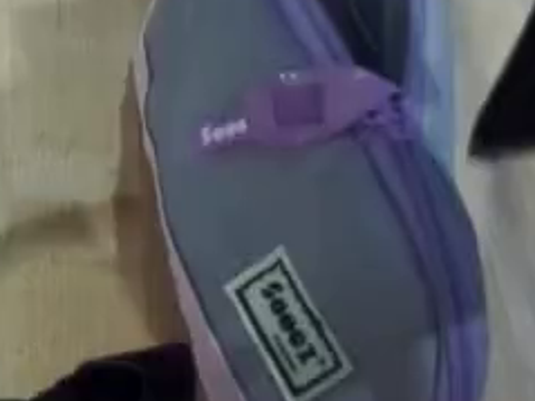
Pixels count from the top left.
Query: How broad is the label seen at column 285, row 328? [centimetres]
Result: 1.8
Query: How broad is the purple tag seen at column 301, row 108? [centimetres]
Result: 1.8
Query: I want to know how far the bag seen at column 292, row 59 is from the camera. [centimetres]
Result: 20.6
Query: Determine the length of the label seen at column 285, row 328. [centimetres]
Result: 4.0
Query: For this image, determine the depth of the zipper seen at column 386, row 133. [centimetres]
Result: 19.6
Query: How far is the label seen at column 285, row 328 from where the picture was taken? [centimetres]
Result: 21.7
